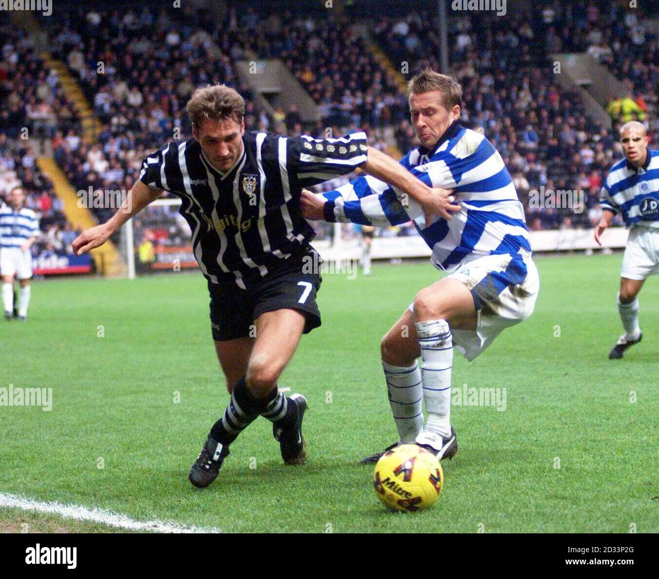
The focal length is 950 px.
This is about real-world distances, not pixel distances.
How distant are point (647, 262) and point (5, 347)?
753 cm

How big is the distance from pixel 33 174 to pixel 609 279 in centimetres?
1703

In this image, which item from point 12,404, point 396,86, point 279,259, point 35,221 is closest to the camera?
point 279,259

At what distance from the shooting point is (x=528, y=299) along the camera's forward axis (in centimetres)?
525

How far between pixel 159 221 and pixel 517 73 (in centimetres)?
1520

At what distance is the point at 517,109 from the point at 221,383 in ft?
86.5

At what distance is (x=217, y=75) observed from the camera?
105ft

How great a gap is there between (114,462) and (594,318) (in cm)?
878

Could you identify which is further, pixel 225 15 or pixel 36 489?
pixel 225 15

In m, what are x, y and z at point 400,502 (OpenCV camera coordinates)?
(0.32, 0.95, 4.21)

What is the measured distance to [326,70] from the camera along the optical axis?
33500 millimetres

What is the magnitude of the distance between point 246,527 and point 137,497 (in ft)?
2.74

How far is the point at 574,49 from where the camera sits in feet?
116

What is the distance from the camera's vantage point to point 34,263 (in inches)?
1024

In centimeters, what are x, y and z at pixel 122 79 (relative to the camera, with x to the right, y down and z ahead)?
(-687, -697, 3144)

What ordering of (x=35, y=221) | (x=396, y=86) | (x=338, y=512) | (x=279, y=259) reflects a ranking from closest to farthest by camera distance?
1. (x=338, y=512)
2. (x=279, y=259)
3. (x=35, y=221)
4. (x=396, y=86)

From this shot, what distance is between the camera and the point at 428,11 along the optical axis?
35.8 meters

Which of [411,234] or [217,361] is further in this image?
[411,234]

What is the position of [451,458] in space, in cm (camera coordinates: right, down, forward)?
(68, 94, 525)

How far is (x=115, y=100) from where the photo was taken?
1211 inches

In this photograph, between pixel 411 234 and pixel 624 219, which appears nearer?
pixel 624 219

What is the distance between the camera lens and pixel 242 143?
481 cm

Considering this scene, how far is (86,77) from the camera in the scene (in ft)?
102
